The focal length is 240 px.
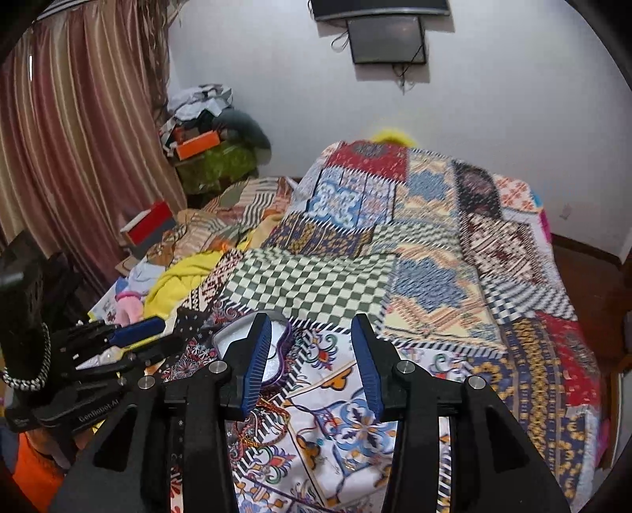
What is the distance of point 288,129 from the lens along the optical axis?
1.474 m

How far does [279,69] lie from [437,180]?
1261 mm

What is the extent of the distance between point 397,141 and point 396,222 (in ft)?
3.233

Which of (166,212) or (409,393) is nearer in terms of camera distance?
(409,393)

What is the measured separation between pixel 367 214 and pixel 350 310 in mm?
345

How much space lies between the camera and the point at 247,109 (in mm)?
1460

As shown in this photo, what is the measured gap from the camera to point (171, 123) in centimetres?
142.0

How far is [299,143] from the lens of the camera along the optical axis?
1.525 metres

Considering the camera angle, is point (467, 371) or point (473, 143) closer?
point (467, 371)

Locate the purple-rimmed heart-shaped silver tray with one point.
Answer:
(277, 339)

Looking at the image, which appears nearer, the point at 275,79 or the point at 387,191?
the point at 387,191

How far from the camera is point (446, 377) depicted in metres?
0.212

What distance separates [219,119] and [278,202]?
2.714 feet

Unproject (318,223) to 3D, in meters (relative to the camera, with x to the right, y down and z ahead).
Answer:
(0.026, -0.087, 0.563)

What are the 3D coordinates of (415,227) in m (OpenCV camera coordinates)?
(0.240, -0.074, 0.504)

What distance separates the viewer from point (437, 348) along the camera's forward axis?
232mm

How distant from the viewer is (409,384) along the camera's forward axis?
0.068 metres

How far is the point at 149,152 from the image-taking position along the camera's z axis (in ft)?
4.443
